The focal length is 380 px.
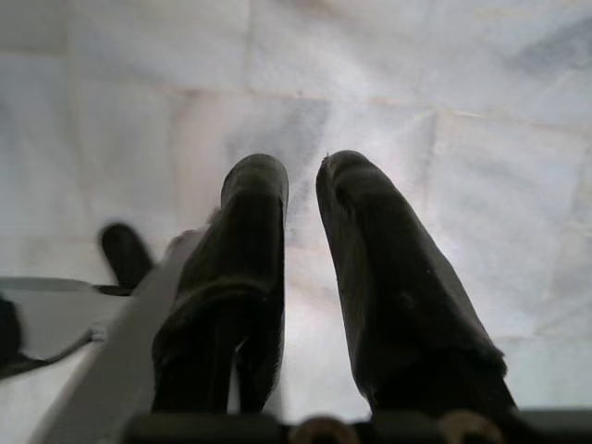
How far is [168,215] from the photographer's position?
0.640 m

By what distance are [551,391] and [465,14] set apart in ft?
2.426

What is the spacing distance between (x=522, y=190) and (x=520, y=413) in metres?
0.701

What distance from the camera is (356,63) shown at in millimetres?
606

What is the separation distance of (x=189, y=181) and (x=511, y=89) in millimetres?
567

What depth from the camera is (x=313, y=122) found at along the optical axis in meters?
0.621

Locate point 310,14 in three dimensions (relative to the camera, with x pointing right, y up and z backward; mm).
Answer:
(26, 323, -590)

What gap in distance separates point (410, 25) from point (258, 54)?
0.823 ft

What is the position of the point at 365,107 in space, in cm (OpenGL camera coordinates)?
(12.0, 18.1, -61.9)

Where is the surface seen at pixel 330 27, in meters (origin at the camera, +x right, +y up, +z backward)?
(0.059, 0.304, -0.595)

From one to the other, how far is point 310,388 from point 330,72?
57.1 centimetres

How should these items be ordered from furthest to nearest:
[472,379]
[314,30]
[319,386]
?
[319,386] > [314,30] > [472,379]

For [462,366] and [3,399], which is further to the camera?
[3,399]

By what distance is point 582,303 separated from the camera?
702 millimetres

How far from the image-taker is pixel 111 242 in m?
0.613

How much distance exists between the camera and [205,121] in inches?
24.25

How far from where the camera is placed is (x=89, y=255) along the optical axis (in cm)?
65.2

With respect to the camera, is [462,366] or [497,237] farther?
[497,237]

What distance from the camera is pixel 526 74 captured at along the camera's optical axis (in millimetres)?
615

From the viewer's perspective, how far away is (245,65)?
602 millimetres

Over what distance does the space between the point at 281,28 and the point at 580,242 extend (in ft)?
2.165

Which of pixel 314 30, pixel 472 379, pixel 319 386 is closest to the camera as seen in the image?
pixel 472 379
